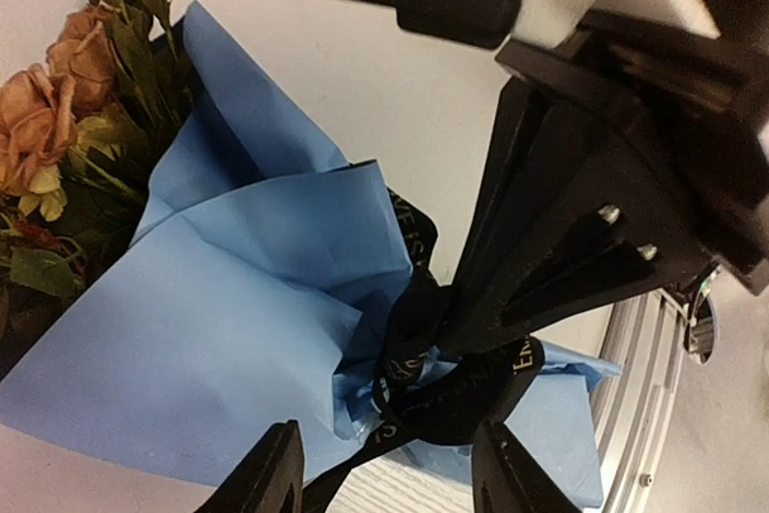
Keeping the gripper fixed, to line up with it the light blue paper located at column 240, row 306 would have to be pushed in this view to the right.
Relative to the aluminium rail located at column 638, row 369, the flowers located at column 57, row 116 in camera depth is closer.
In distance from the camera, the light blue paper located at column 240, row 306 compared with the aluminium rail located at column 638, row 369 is closer.
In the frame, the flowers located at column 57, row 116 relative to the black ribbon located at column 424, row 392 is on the left.
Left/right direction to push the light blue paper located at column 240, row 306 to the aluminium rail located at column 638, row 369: right.
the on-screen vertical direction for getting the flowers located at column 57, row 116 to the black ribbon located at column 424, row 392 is down
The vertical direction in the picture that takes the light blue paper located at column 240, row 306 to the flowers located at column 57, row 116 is up.
